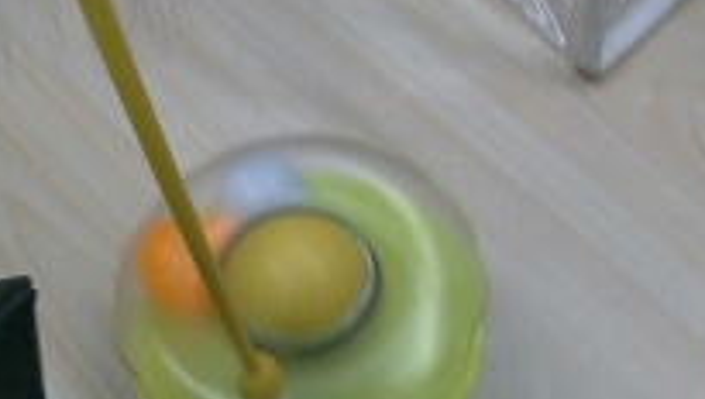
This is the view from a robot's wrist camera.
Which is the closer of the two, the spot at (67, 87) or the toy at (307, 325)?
the toy at (307, 325)
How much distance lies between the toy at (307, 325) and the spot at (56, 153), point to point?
0.130 metres
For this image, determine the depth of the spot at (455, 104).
0.261 metres
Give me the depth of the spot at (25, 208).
0.235 metres
